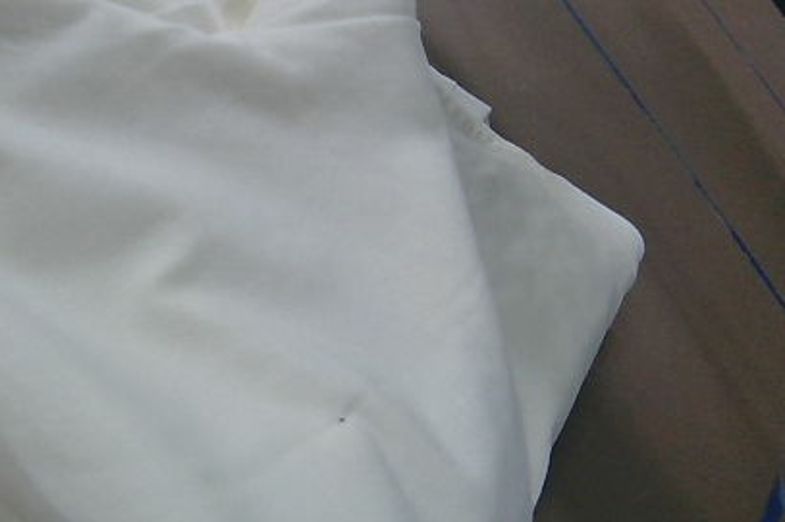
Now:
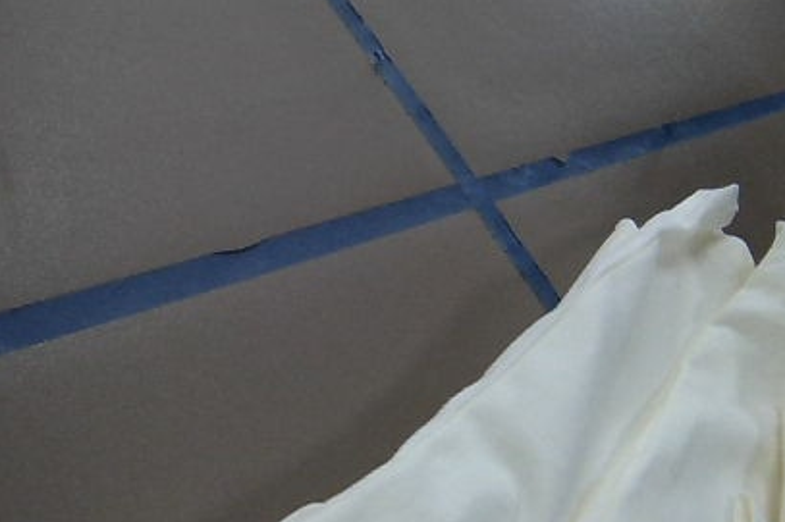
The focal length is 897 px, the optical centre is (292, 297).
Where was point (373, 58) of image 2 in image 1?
out of view
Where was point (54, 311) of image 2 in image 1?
out of view
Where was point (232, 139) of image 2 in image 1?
out of view
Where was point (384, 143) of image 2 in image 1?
out of view
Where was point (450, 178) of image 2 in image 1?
out of view
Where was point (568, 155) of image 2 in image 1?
out of view
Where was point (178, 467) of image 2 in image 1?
out of view
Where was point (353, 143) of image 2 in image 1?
out of view
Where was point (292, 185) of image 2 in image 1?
out of view
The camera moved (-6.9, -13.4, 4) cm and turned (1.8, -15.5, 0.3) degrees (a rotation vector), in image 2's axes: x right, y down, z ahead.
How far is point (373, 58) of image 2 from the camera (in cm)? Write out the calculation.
In image 1: out of view, so can't triangulate
Depth: about 31.2 cm
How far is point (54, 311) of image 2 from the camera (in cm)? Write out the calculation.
In image 1: out of view, so can't triangulate
Depth: about 20.5 cm
